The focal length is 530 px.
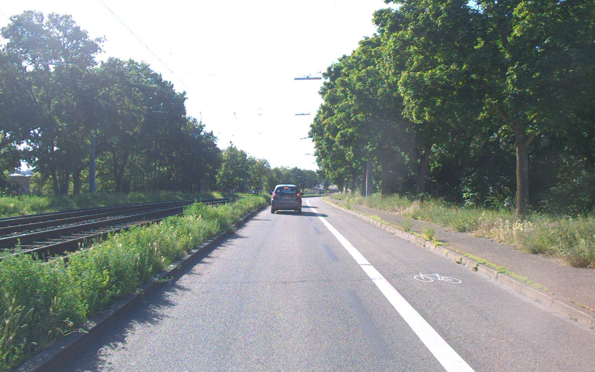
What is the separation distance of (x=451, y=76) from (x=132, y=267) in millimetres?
10342

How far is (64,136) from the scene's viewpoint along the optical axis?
4001 cm

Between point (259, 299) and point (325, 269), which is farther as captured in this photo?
point (325, 269)

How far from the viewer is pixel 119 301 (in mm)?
6294

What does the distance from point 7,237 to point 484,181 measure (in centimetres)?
2913

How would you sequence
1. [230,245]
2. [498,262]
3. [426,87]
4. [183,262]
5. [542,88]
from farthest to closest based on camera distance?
[426,87]
[542,88]
[230,245]
[498,262]
[183,262]

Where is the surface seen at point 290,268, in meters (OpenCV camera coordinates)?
(-0.13, 1.42, 9.70)

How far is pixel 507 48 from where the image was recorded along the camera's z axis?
12.7 metres

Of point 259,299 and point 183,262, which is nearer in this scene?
point 259,299

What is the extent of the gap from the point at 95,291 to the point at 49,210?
18062 millimetres

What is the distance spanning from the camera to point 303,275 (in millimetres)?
8962

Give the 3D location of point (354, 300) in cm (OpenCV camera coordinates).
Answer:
(76, 145, 714)

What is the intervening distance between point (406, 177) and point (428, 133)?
27.7 m

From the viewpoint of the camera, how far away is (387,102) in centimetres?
2648

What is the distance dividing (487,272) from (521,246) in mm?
2888

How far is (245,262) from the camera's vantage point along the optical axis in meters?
10.3

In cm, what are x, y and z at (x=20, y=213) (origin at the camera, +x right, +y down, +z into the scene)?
(-1017, 97, 1970)

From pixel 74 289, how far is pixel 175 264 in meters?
3.31

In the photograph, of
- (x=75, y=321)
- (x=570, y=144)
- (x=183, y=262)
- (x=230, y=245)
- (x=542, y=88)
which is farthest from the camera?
(x=570, y=144)

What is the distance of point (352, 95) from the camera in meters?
26.5

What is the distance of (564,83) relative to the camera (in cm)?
1409

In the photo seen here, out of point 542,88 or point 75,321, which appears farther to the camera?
point 542,88

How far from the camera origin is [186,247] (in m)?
10.8
